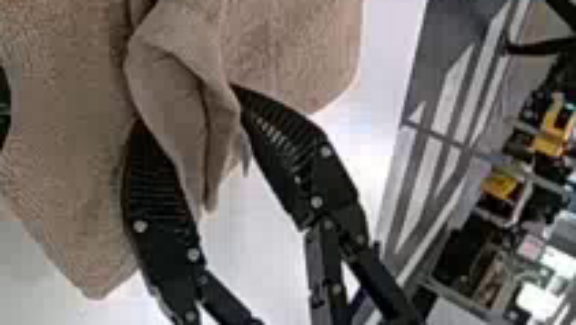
Question: For this image, determine the depth of point 36,4. In metres, please. A rough figure will do. Just the number.
Answer: 0.2

Question: For this image, determine the depth of point 252,247. In metres, please. A rough figure will do. Just the number.
Answer: 0.5

Question: For this image, determine the depth of point 558,107. In metres, please. A rough figure will do. Just the number.
Answer: 8.7

Question: For this image, determine the depth of point 495,69. In metres, please. A rough figure will do. Just the number.
Answer: 5.9

